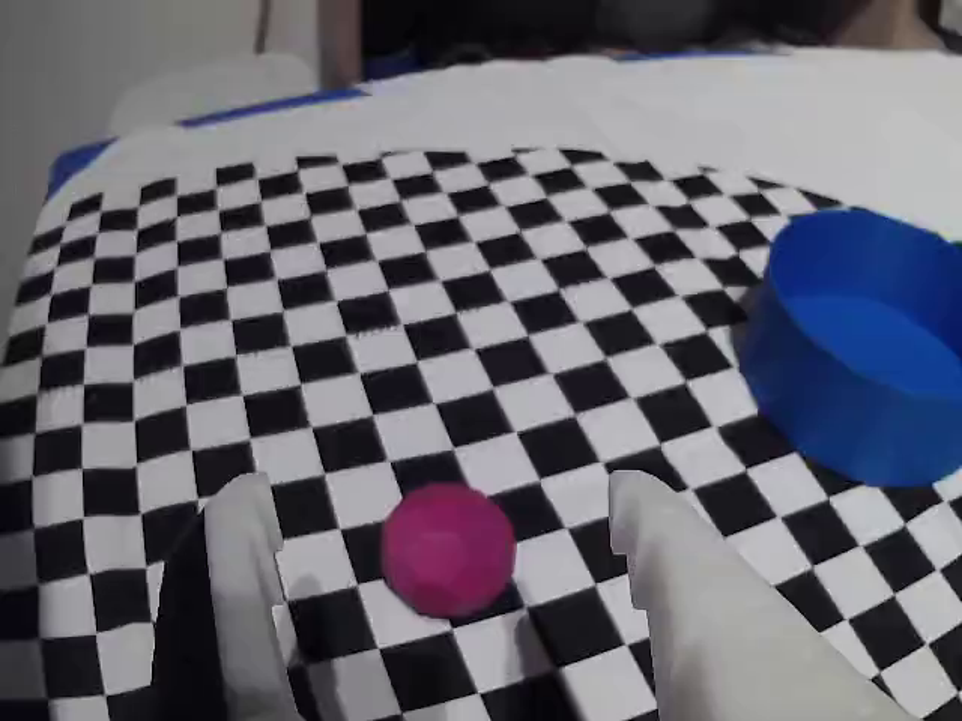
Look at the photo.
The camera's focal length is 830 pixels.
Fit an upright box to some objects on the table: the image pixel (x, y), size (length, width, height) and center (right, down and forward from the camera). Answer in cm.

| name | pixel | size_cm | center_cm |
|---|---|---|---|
| magenta faceted ball | [448, 552] | [3.0, 3.0, 2.9] | [-0.8, 5.3, 20.2] |

